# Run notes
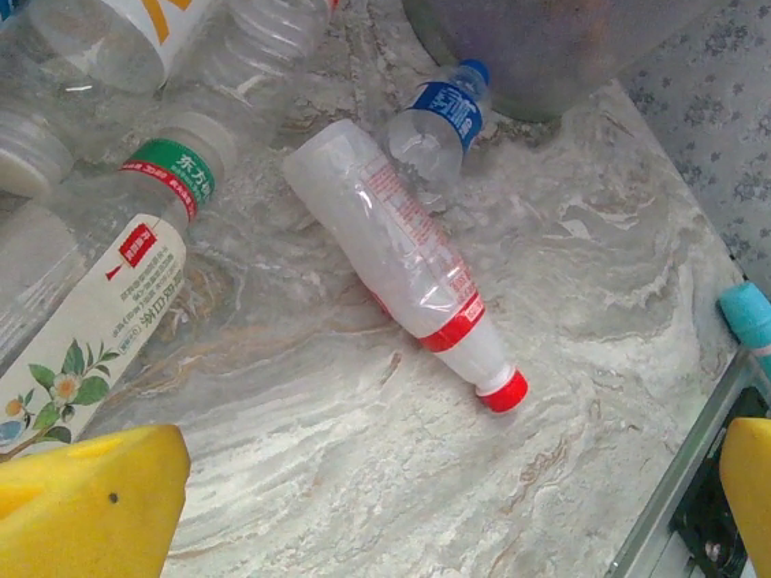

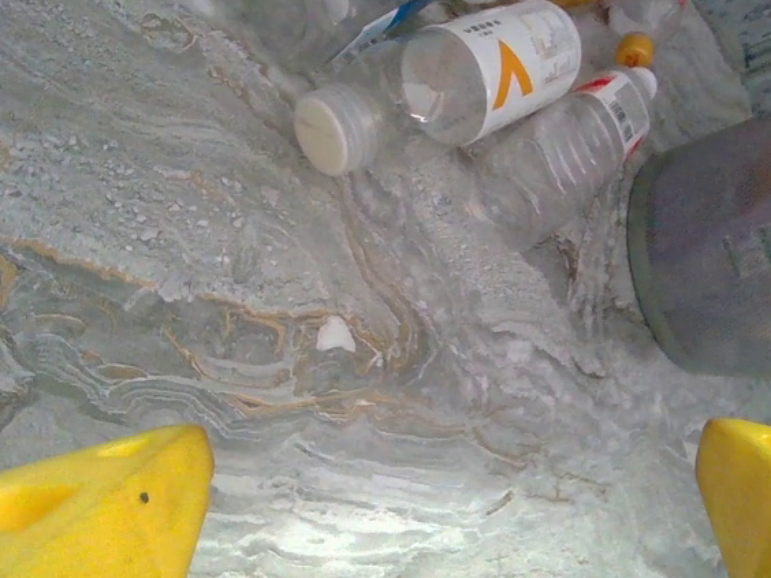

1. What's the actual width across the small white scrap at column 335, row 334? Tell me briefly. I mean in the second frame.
Just about 1.8 centimetres.
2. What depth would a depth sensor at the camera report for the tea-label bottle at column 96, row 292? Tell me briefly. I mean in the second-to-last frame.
About 20.2 centimetres.
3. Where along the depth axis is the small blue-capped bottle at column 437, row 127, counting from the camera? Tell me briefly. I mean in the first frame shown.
Estimated at 35.8 centimetres.
